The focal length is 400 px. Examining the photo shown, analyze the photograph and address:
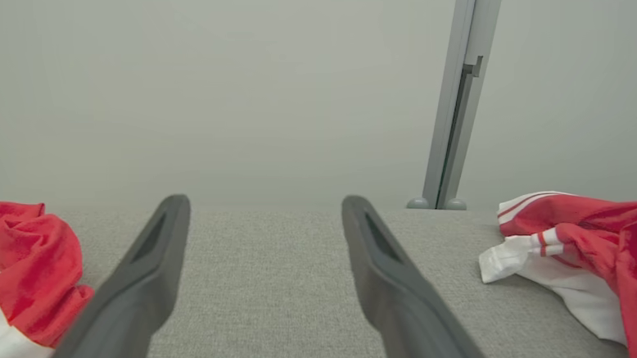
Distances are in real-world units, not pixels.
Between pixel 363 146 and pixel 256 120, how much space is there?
200mm

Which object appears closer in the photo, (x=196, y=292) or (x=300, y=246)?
(x=196, y=292)

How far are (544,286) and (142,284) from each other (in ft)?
1.106

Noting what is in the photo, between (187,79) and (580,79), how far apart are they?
26.04 inches

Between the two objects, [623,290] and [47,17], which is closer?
[623,290]

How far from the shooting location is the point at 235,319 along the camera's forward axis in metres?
0.284

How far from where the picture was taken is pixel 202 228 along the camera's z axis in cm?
40.2

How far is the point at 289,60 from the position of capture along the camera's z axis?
2.210 feet

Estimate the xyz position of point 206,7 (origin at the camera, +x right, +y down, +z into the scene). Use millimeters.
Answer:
(-180, -277, 634)

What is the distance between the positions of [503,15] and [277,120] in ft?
1.307

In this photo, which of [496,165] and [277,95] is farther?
[496,165]

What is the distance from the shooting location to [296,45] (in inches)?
26.15

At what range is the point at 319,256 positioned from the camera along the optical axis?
363mm

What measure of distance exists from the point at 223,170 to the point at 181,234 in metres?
0.679

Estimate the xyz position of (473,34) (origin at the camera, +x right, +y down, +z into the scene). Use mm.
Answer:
(250, -234, 675)

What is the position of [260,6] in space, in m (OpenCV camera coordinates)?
(-0.093, -0.277, 0.637)

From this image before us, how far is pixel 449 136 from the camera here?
75.6cm

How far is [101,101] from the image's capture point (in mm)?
686

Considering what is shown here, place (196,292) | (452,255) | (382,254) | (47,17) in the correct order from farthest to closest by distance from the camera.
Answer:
(47,17) > (452,255) > (196,292) > (382,254)

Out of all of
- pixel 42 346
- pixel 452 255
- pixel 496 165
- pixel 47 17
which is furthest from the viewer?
pixel 496 165

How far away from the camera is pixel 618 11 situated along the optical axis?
661mm

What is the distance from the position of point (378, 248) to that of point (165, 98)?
0.686m

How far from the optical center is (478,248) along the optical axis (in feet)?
1.274
